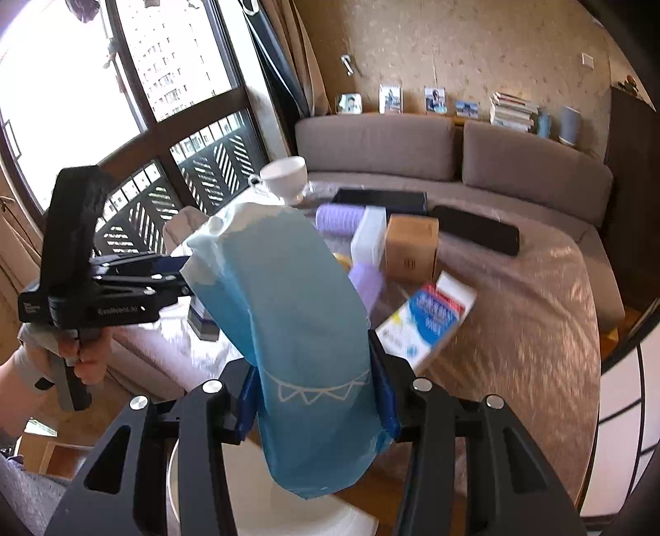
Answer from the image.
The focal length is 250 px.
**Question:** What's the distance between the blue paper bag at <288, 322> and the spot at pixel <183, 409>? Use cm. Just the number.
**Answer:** 4.6

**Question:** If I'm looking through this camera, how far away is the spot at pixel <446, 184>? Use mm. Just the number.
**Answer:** 1118

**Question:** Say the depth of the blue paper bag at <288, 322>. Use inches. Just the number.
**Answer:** 3.3

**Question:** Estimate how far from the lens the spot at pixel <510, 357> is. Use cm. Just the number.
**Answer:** 19.0

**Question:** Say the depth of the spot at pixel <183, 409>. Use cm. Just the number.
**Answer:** 6.3

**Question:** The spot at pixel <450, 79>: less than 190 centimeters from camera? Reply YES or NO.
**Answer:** YES

